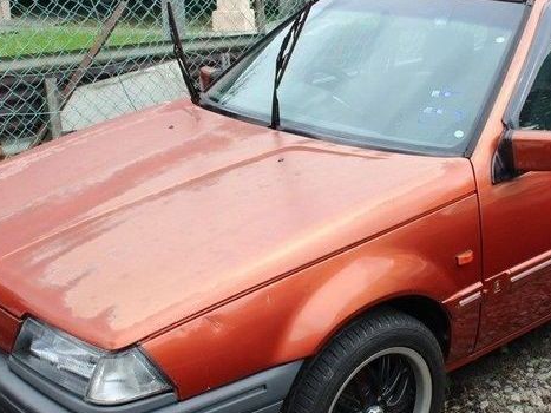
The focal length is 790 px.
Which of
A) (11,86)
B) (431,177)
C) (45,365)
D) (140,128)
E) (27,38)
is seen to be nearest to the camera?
(45,365)

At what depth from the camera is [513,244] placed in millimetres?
2839

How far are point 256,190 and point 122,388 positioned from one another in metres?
0.83

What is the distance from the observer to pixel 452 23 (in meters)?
3.16

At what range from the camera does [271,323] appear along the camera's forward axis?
2.22 metres

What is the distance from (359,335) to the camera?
2.40 m

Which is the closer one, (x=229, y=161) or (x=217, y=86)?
(x=229, y=161)

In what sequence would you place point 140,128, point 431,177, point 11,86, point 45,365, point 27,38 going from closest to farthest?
1. point 45,365
2. point 431,177
3. point 140,128
4. point 11,86
5. point 27,38

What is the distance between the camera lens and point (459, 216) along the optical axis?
2.63 m

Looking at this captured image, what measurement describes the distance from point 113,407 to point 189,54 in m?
4.66

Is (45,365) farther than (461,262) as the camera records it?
No

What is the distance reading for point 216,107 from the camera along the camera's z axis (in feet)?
11.4

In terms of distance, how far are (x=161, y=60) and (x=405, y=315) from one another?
4.09 metres

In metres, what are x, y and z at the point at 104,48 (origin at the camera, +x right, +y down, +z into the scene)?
(-1.22, -1.13, 5.79)

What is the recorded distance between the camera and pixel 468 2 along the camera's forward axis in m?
3.20

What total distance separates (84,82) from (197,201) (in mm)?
3362

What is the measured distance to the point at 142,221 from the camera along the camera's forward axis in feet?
8.37

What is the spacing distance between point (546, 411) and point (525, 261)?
681mm

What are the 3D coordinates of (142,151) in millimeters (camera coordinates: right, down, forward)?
(-513, -212, 3121)

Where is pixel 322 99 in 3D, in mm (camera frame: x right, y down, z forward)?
(192, -431, 3195)

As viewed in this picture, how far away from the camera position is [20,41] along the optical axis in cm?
688

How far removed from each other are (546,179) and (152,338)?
162cm
